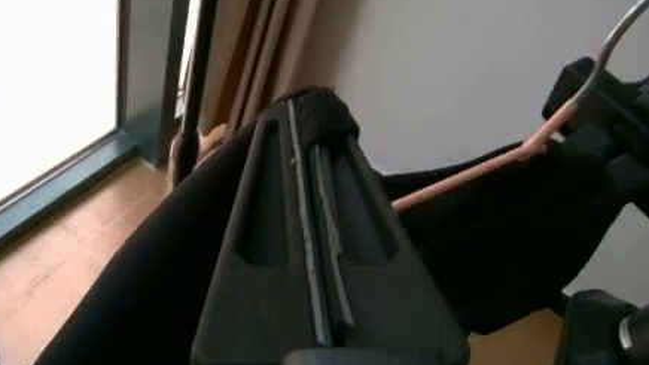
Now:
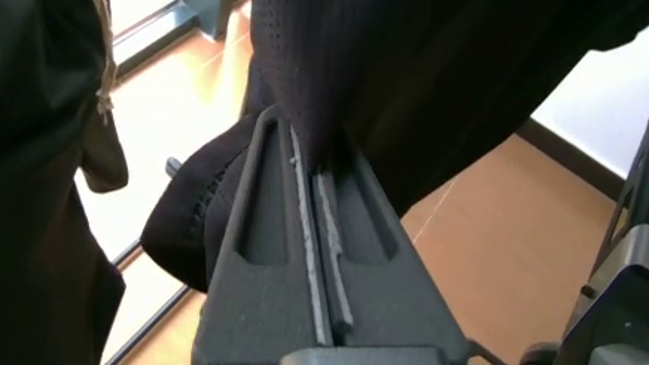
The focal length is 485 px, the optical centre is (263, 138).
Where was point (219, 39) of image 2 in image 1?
[160, 167]
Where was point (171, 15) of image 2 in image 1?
[112, 145]
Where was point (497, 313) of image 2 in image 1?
out of view
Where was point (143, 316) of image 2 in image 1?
out of view
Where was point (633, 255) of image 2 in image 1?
out of view
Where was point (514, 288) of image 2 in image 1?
out of view
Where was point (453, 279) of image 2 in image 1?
out of view
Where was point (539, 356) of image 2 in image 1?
out of view
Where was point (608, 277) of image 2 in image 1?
out of view
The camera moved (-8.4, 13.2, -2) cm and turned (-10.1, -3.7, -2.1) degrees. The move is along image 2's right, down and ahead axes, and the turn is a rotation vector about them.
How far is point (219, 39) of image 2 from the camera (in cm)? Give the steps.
Same point in image 1: (160, 167)
Lens distortion: small
Without the rotation = (160, 167) rotated by (10.1, 3.7, 2.1) degrees = (193, 78)
Disparity in y = 78 - 39 = 39 px
Pixels from centre = 78 - 138 = -60 px
Depth = (focal length · move down - pixels from centre · move ahead) / disparity = (485 · 13.2 - (-60) · (-2)) / 39 = (6402 - 120) / 39 = 6282 / 39 = 161.1 cm
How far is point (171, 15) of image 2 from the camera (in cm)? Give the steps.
Same point in image 1: (112, 145)
Lens distortion: small
Without the rotation = (112, 145) rotated by (10.1, 3.7, 2.1) degrees = (145, 54)
Disparity in y = 54 - 15 = 39 px
Pixels from centre = 54 - 138 = -84 px
Depth = (focal length · move down - pixels from centre · move ahead) / disparity = (485 · 13.2 - (-84) · (-2)) / 39 = (6402 - 168) / 39 = 6234 / 39 = 159.8 cm
